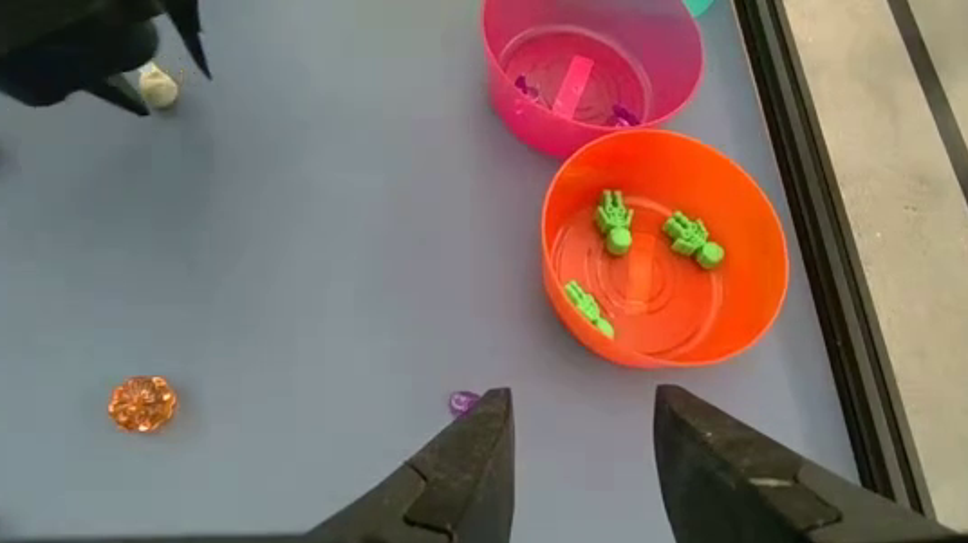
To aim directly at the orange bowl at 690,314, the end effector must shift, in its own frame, down.
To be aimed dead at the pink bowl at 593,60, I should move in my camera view up.
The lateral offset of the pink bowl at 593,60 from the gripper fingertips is 30mm right.
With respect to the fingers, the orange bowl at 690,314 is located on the right.
